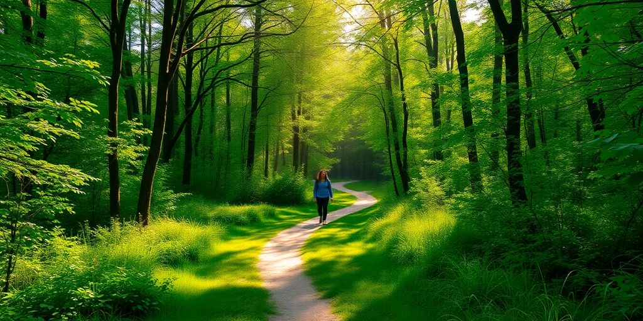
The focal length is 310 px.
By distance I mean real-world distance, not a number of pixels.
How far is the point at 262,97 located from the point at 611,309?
20.7 metres

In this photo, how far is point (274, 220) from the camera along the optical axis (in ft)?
41.6

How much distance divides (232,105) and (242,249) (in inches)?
608

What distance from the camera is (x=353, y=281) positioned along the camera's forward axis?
5465mm

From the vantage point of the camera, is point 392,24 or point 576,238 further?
point 392,24

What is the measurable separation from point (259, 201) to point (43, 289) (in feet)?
40.2

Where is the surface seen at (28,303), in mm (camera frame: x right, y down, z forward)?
(-3550, 1731, 3770)

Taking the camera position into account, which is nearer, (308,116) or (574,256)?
(574,256)

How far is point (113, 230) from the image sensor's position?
696 cm

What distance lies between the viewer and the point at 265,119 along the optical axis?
825 inches

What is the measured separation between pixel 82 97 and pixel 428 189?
1246cm

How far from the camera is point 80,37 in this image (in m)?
12.2

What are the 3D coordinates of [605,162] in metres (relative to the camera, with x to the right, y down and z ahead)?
(3.80, 0.03, 4.16)

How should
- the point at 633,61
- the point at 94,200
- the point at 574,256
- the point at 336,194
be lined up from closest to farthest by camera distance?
the point at 633,61, the point at 574,256, the point at 94,200, the point at 336,194

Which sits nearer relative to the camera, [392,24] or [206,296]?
[206,296]

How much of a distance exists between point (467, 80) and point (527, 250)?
13.0 feet

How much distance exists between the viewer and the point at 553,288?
3.80 metres

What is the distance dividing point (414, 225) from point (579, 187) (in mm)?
3185

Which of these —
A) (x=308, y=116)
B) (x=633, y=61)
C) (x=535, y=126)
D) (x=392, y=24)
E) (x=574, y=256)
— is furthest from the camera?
(x=308, y=116)

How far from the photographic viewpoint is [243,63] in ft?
62.2

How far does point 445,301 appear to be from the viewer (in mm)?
4074

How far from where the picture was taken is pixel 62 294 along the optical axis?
12.6ft

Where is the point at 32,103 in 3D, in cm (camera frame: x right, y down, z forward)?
(-359, -71, 386)
